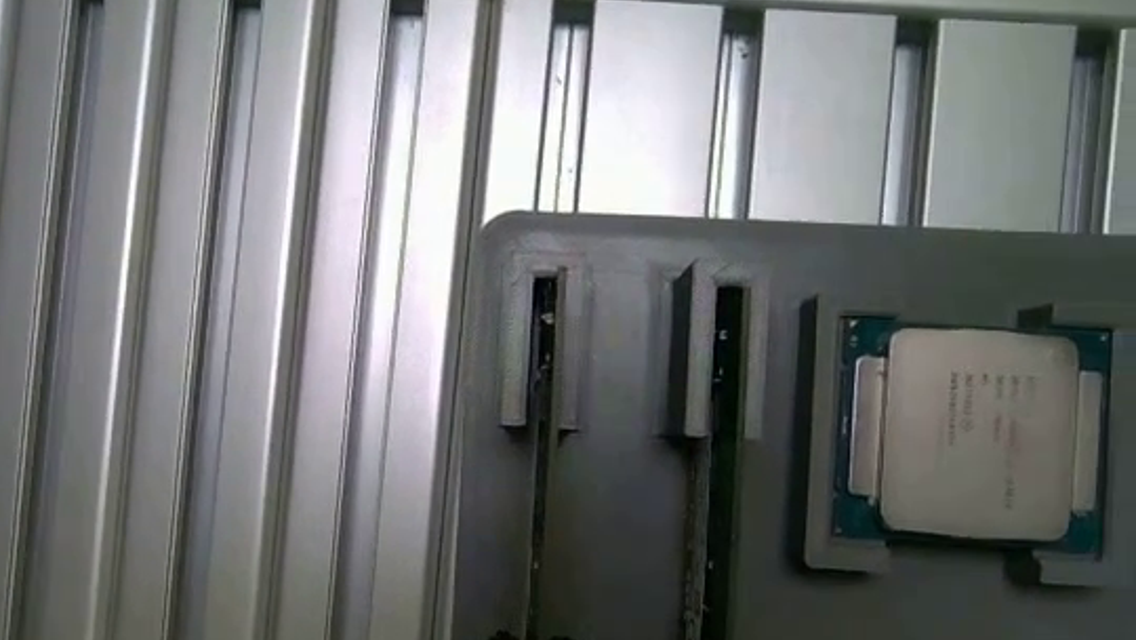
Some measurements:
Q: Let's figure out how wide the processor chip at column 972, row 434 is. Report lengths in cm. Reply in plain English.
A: I'd put it at 3.9 centimetres.
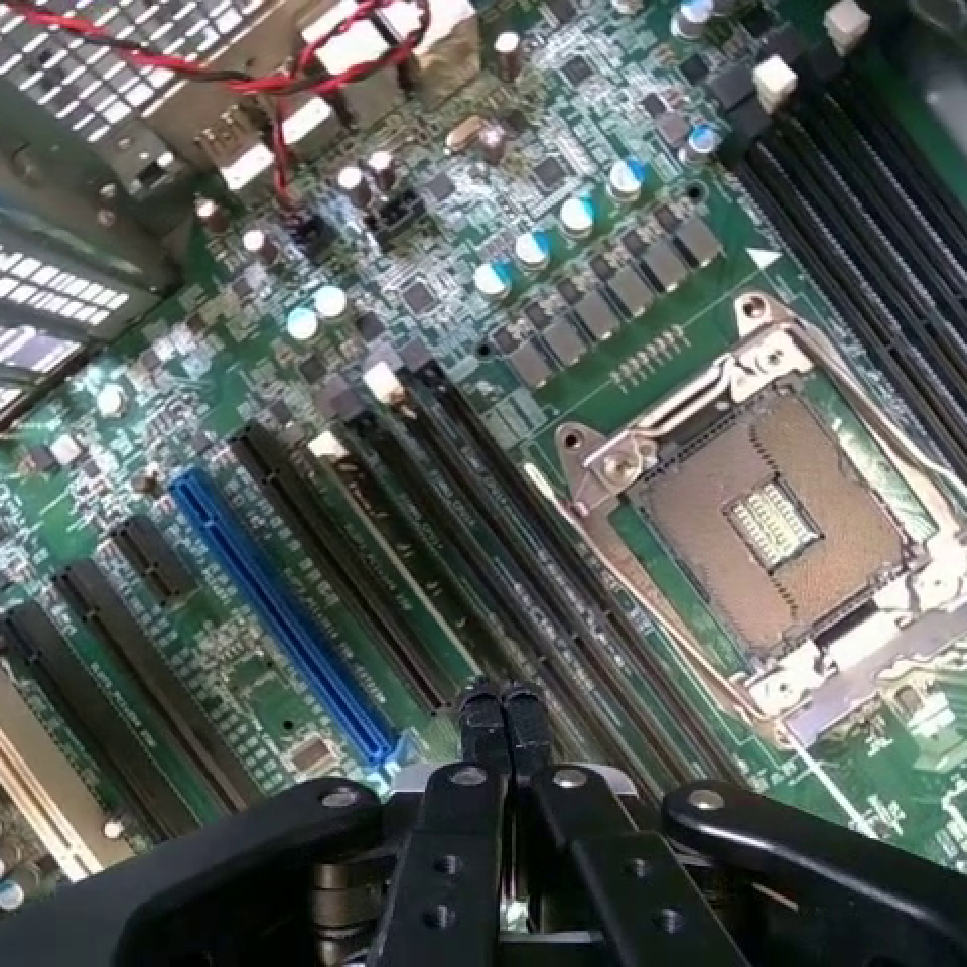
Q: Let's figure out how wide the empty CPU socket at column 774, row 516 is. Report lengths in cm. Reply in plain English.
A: I'd put it at 4.8 centimetres.
